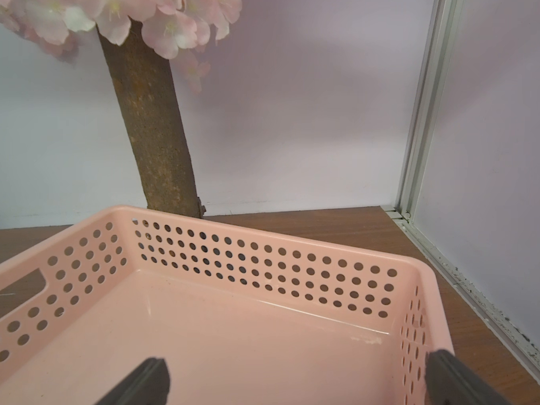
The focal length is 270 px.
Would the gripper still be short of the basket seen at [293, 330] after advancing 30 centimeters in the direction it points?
no
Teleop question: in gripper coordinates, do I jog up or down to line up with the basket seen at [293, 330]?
down
